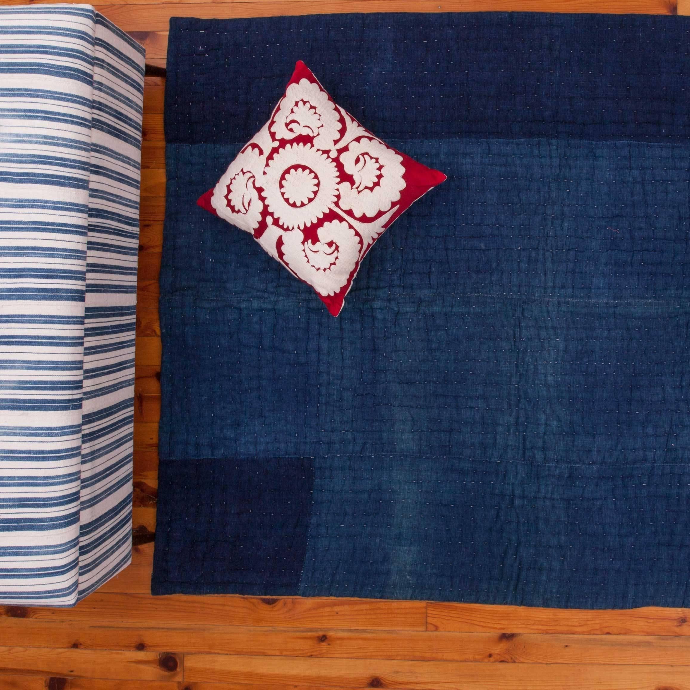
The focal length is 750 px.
Query: 0.18m of clearance, enough for the red and white pillow? Return a boolean.
Result: false
Query: Can you tell how far the indigo blue quilt is from the camera?
Result: 1.79m
Query: Measure how far the indigo blue quilt at (569, 317) and the red and white pillow at (316, 188) are from each other.
Result: 0.66m
